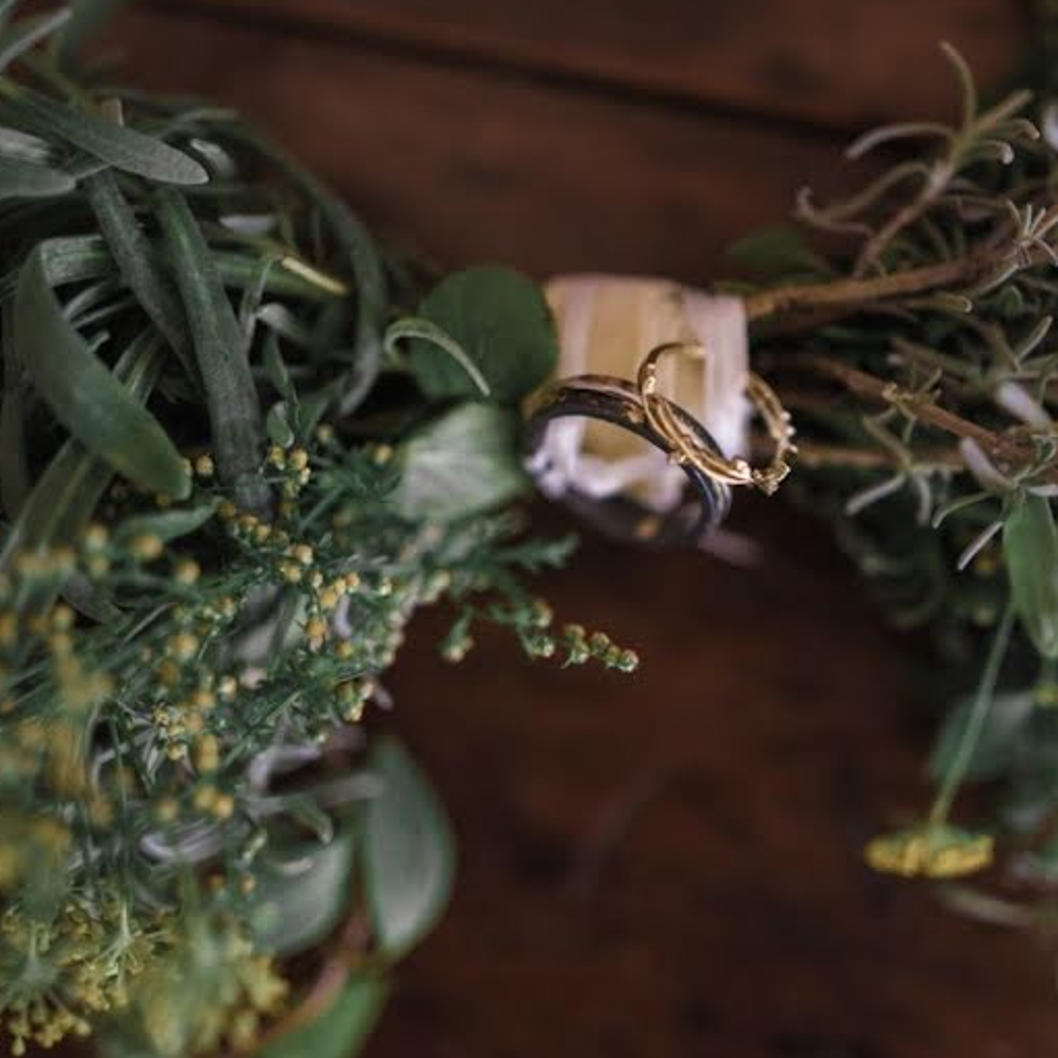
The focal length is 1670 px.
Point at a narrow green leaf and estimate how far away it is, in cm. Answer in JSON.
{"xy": [216, 350], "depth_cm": 17.3}
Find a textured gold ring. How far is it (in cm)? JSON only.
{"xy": [702, 444], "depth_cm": 17.9}
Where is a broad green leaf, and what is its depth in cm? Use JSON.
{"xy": [90, 392], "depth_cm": 16.2}
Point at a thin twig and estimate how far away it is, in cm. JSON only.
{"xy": [928, 274], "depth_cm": 19.0}
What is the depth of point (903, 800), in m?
0.248
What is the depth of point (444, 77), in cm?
25.1
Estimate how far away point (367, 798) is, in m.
0.239
